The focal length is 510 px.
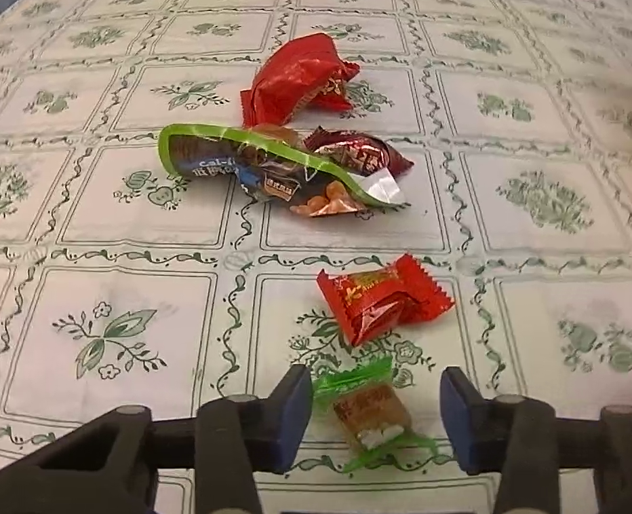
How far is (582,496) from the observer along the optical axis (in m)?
0.14

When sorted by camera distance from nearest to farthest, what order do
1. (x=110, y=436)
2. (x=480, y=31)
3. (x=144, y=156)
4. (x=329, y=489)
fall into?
(x=110, y=436) → (x=329, y=489) → (x=144, y=156) → (x=480, y=31)

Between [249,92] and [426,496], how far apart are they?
238 millimetres

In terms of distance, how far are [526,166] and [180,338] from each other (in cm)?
20.0

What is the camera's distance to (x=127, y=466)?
7.5cm

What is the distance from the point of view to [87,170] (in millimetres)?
253

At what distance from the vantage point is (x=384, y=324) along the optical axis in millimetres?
183

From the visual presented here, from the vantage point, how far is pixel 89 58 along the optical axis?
0.33 m

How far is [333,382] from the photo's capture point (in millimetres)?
164

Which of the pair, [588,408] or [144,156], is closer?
[588,408]

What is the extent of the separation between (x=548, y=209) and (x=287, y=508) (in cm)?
18.9

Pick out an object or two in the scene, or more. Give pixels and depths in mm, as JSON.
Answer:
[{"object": "small green-wrapped candy", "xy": [369, 412], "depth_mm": 160}, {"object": "green-edged packet", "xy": [264, 164], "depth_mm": 218}]

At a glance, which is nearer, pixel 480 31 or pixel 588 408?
pixel 588 408

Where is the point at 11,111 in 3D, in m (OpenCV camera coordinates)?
(-0.212, -0.097, 0.293)

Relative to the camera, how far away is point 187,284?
207 millimetres

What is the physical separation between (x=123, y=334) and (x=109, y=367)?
0.051ft

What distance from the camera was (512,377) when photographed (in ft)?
0.59

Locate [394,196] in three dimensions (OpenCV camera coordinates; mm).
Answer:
(32, -25, 209)
